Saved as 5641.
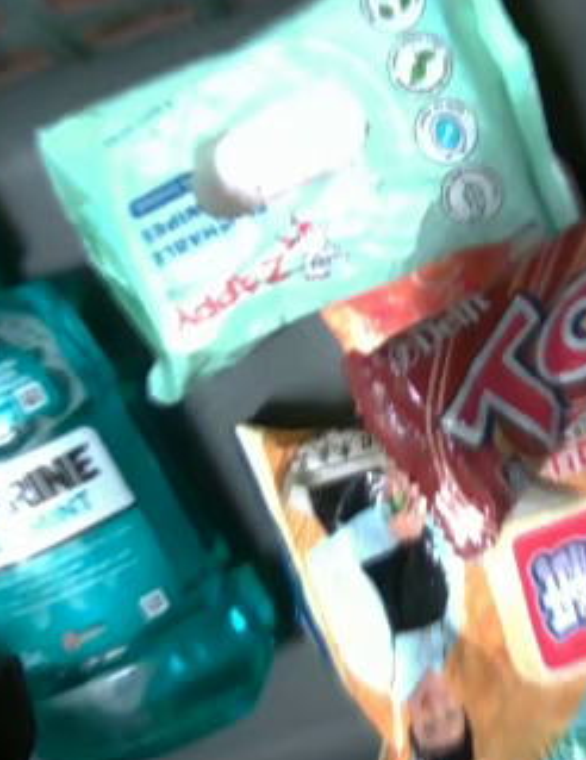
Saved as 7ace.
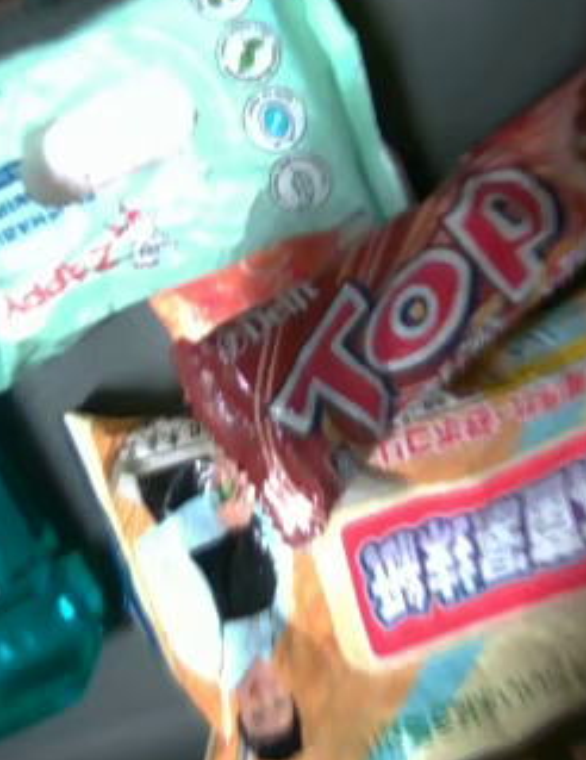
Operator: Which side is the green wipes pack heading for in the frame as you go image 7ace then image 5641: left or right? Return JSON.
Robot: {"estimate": "right"}
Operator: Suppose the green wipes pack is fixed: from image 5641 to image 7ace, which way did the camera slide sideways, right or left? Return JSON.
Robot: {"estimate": "right"}
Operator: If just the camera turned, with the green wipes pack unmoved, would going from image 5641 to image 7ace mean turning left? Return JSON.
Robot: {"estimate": "no"}
